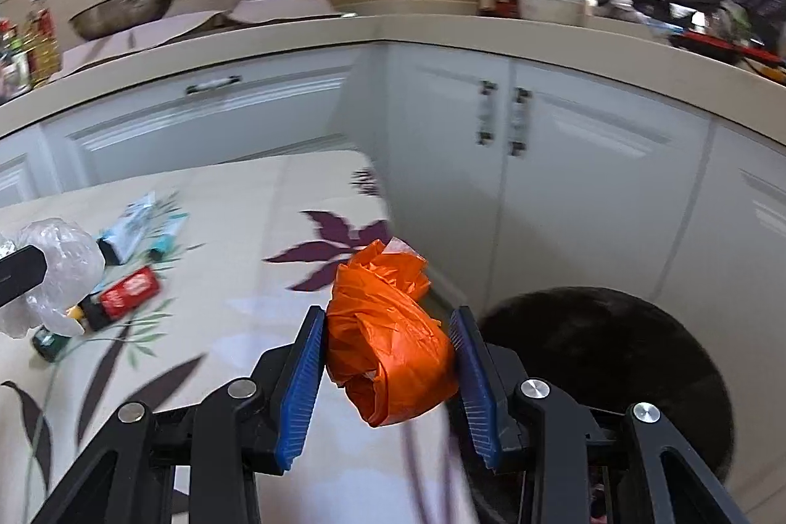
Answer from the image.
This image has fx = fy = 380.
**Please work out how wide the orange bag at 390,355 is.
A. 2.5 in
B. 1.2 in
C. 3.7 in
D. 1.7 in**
B. 1.2 in

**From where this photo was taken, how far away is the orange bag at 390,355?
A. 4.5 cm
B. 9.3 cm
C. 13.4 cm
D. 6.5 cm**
B. 9.3 cm

